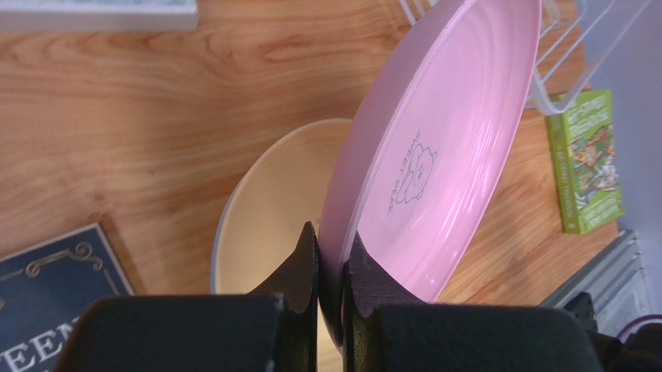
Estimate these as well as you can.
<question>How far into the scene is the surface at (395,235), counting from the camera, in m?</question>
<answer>0.180 m</answer>
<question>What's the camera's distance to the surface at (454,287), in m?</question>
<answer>0.367 m</answer>
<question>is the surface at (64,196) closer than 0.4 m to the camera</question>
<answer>yes</answer>
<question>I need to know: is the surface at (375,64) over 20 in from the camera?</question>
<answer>no</answer>
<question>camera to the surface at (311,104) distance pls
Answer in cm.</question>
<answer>28.9 cm</answer>
